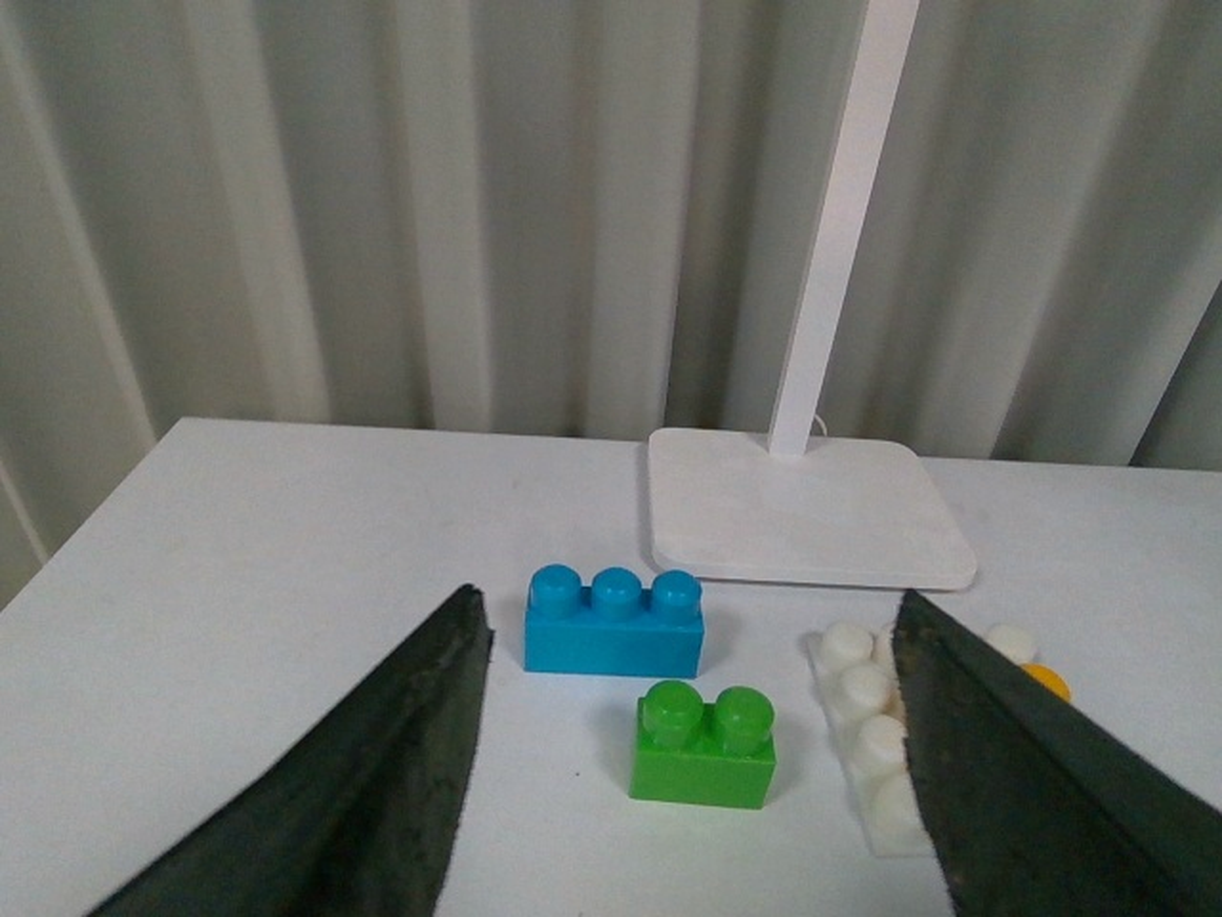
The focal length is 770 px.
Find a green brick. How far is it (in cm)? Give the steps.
Pixel: (701, 753)
Edge pixels: (636, 738), (773, 750)
Size in pixels = √((773 − 636)² + (750 − 738)²) = 138 px
True size ≈ 6.3 cm
Depth = focal length × true size / size in pixels = 770 × 6.3 / 138 = 35.2 cm
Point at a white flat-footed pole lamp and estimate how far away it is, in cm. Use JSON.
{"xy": [787, 507], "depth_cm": 55.7}
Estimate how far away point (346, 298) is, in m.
0.653
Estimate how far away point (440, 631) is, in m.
0.084
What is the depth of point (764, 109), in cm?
58.4
